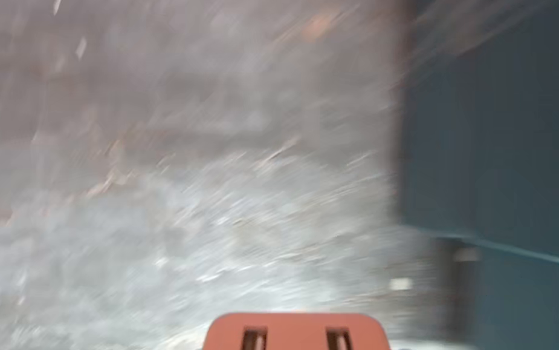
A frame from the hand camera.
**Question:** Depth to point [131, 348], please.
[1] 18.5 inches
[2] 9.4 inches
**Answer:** [2]

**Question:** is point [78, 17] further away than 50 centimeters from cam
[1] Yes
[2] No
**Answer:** [2]

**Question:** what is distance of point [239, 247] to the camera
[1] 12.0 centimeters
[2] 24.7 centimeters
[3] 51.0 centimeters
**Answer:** [2]

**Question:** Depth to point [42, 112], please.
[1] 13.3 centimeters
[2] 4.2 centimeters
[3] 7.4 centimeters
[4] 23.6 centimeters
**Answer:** [4]

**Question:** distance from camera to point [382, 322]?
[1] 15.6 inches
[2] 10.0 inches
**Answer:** [2]

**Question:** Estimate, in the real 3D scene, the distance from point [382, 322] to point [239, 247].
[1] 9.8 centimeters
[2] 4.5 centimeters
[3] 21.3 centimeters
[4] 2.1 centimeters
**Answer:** [1]

